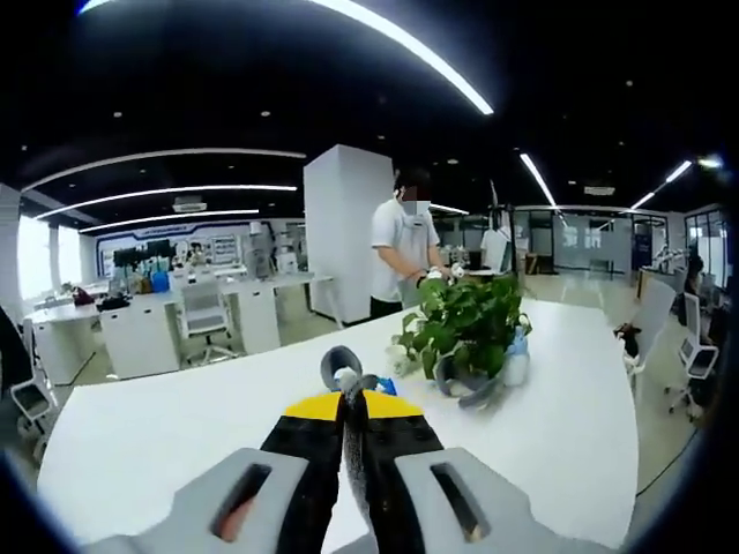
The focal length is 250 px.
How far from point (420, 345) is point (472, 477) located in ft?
1.99

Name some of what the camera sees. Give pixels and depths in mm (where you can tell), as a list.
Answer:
- white table [173,421]: 394 mm
- person [407,248]: 1526 mm
- potted green plant [468,329]: 546 mm
- water bottle [516,360]

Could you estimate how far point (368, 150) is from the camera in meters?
3.41

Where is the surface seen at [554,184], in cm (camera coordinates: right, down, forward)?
(440.4, -221.4, 396.4)

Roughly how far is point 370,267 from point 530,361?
9.092ft

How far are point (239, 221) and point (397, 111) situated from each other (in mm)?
4665

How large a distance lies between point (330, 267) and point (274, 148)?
2076 mm

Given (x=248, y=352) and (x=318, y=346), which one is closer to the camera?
(x=318, y=346)

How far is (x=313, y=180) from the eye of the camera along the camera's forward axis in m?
3.60

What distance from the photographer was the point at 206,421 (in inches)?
16.95

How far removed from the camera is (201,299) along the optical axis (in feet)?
6.68

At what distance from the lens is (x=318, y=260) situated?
3576mm

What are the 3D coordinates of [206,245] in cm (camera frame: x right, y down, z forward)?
(-376.0, -86.3, 501.6)

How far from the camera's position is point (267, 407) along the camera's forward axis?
0.53 m

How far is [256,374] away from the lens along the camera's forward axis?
693mm

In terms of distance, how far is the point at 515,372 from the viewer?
519mm

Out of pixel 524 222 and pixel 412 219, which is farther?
pixel 524 222

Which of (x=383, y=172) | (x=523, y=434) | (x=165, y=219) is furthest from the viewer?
(x=165, y=219)
